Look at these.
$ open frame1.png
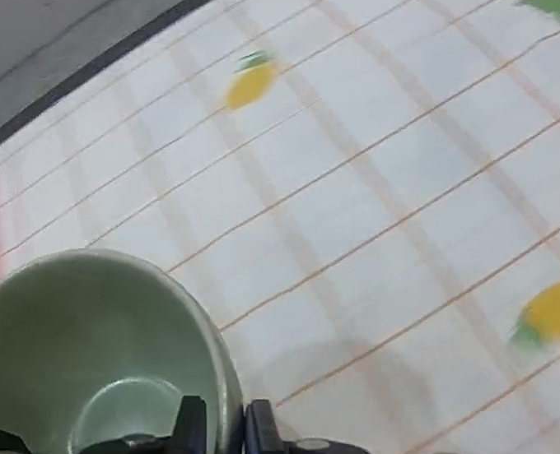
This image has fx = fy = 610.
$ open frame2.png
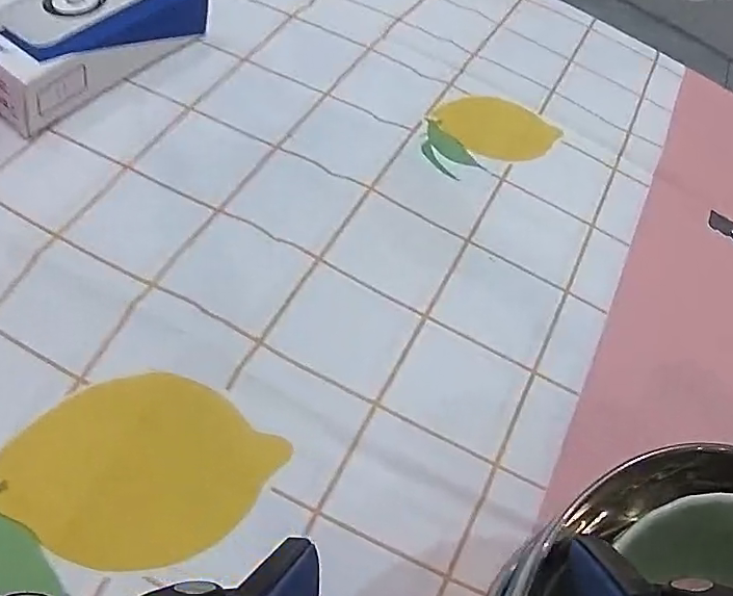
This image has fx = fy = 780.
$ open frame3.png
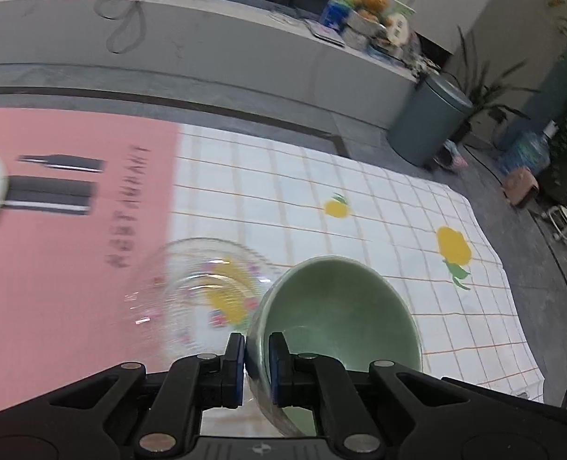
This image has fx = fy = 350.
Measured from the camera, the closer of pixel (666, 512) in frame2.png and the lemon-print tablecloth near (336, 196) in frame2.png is pixel (666, 512) in frame2.png.
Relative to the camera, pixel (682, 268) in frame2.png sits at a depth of three hundred fifty-eight millimetres.
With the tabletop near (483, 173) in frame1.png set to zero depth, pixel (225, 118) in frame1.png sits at eighty-one millimetres.
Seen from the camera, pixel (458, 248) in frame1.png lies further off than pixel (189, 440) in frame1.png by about one hundred sixty-three millimetres.
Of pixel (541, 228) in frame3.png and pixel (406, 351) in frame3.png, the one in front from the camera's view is pixel (406, 351) in frame3.png.
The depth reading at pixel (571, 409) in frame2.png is two hundred ninety-seven millimetres.
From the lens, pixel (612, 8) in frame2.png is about one thousand three hundred fifteen millimetres away.
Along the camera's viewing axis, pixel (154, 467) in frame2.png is two hundred fifty-one millimetres out.
